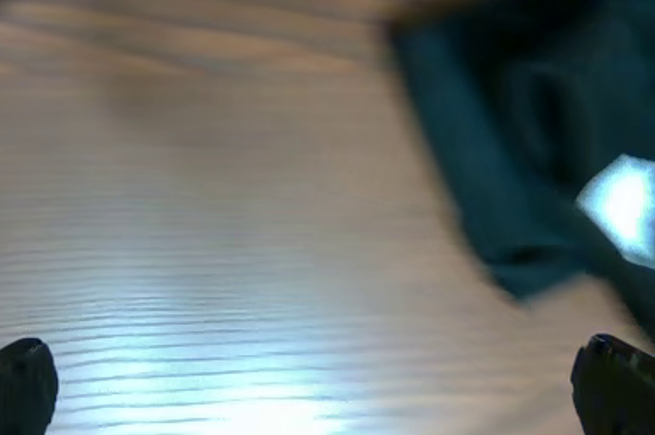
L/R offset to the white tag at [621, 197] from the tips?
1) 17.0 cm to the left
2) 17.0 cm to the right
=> 2
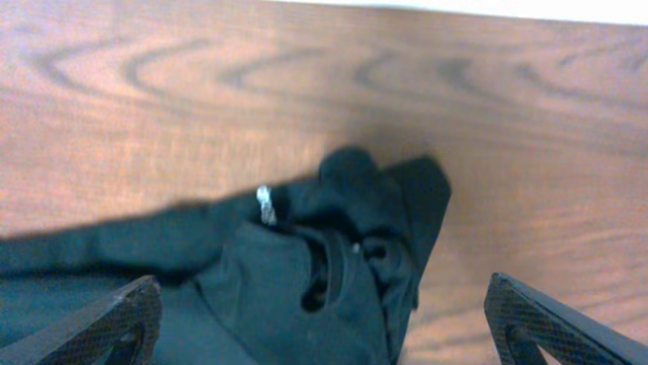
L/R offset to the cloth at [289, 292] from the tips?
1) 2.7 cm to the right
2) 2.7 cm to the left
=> 2
